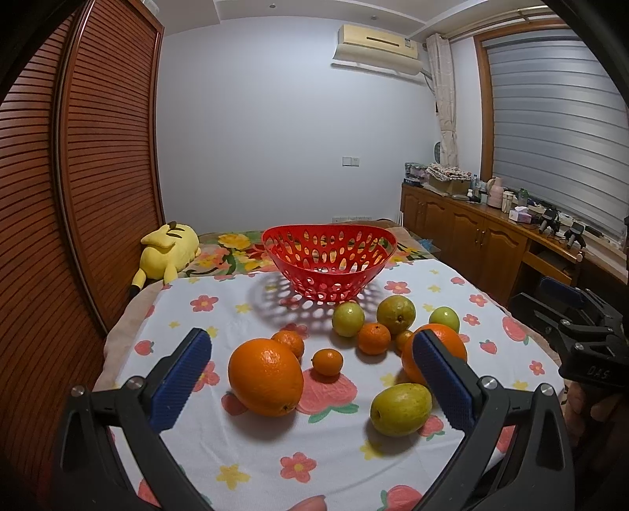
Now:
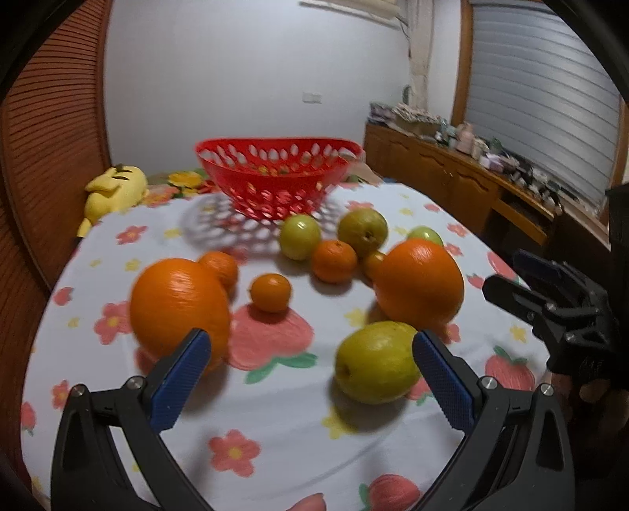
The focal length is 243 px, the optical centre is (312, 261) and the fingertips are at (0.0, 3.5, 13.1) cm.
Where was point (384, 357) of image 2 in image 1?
[402, 406]
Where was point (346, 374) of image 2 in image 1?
[377, 416]
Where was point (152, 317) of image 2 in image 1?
[255, 379]
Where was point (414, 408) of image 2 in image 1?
[424, 442]
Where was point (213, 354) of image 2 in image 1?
[291, 404]
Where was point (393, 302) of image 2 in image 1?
[414, 370]
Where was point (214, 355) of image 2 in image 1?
[291, 405]
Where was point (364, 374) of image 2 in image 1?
[388, 416]
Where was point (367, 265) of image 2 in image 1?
[398, 340]
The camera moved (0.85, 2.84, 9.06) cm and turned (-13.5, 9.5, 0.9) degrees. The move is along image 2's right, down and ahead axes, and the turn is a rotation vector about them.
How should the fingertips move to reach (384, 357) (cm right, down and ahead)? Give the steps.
Same point in image 1: (402, 406)
Lens distortion: too large to triangulate
Depth by eye ≈ 12.9 cm
Right of the camera ≈ 4.2 cm
Down from the camera ≈ 5.6 cm
Offset = (right, down, depth) - fingertips = (4.2, 5.6, 12.9) - (0.0, 3.5, 13.1) = (4.2, 2.1, -0.2) cm
Between the fingers? no
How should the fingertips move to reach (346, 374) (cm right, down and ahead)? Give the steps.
Same point in image 1: (377, 416)
Lens distortion: too large to triangulate
Depth by eye ≈ 14.0 cm
Right of the camera ≈ 2.1 cm
Down from the camera ≈ 7.1 cm
Offset = (right, down, depth) - fingertips = (2.1, 7.1, 14.0) - (0.0, 3.5, 13.1) = (2.1, 3.6, 0.9) cm
Between the fingers? no
